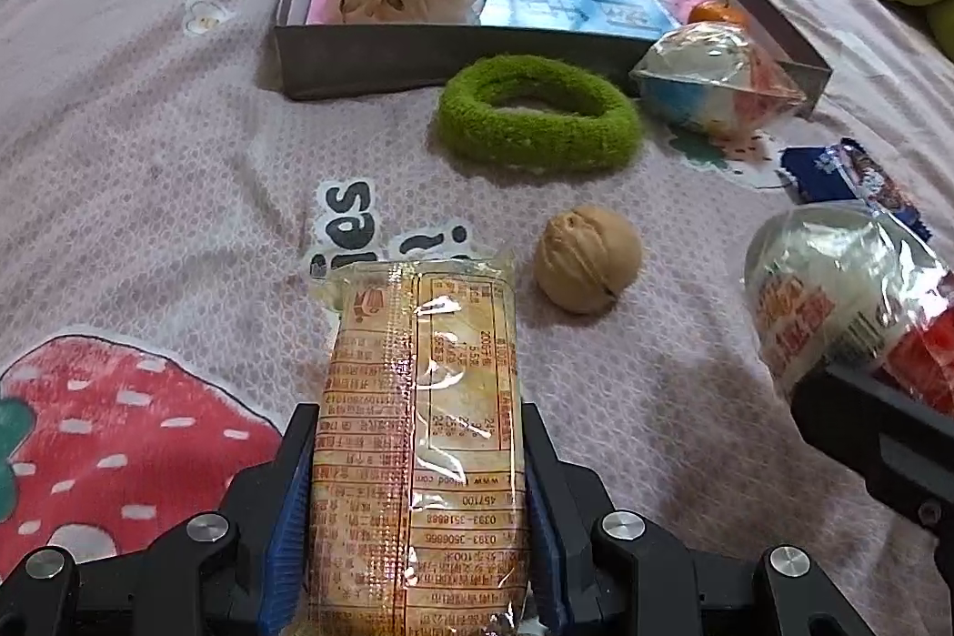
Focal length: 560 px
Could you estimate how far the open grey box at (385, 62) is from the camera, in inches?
Around 9.2 inches.
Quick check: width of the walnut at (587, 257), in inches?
1.2 inches wide.
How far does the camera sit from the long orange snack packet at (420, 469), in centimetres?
Depth: 9.4 centimetres.
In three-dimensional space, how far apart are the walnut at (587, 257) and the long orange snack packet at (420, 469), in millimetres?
Around 84 millimetres, point to point.
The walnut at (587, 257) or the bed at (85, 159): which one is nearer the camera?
The walnut is closer.
